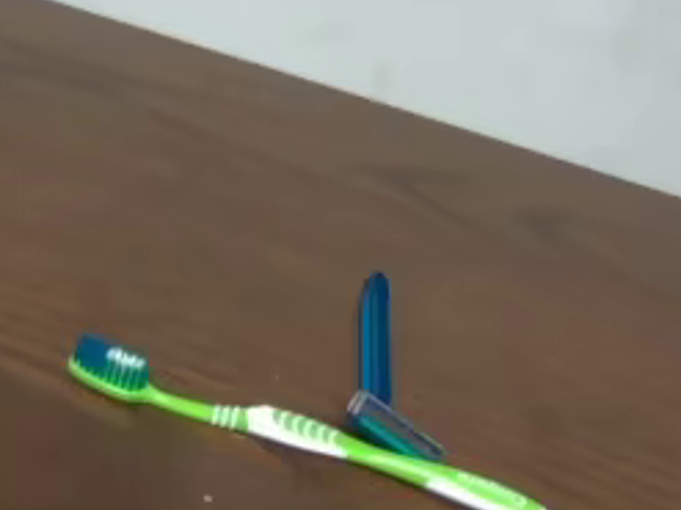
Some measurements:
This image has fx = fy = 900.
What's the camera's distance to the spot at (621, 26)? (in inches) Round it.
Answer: 22 in
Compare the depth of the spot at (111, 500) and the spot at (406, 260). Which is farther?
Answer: the spot at (406, 260)
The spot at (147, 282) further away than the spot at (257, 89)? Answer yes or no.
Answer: no
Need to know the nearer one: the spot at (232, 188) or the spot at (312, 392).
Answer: the spot at (312, 392)
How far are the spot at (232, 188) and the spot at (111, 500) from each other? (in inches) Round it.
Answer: 9 in
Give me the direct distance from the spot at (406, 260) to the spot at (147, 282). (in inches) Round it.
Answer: 5 in
